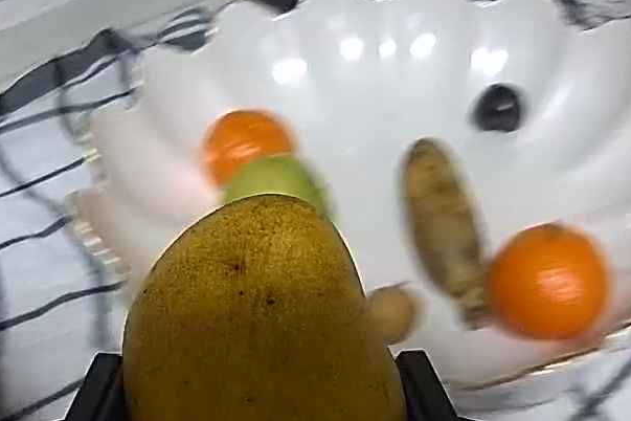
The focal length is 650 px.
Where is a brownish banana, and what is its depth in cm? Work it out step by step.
Pixel: (444, 234)
Opposite edges: (411, 242), (479, 225)
Apparent size = √((479 − 411)² + (242 − 225)²) = 70 px
Real size ≈ 2.9 cm
Depth = focal length × real size ÷ apparent size = 650 × 2.9 ÷ 70 = 26.9 cm
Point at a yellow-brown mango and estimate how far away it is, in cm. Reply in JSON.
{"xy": [266, 383], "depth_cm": 9.6}
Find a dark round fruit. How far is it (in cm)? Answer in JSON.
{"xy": [498, 108], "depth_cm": 32.8}
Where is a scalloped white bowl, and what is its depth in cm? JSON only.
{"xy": [616, 116], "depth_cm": 29.2}
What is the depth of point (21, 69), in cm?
50.6
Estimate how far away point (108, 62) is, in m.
0.485
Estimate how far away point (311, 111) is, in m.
0.365
